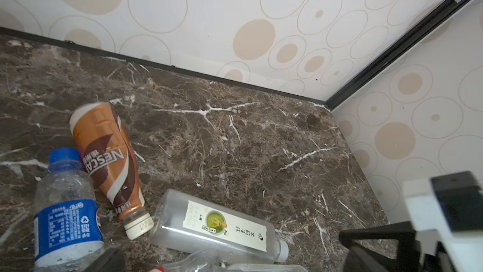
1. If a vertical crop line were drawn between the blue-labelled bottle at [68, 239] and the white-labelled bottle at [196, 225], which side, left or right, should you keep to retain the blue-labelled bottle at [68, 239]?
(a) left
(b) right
a
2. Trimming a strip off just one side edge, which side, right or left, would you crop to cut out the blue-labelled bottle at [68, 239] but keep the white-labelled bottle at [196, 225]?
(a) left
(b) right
a
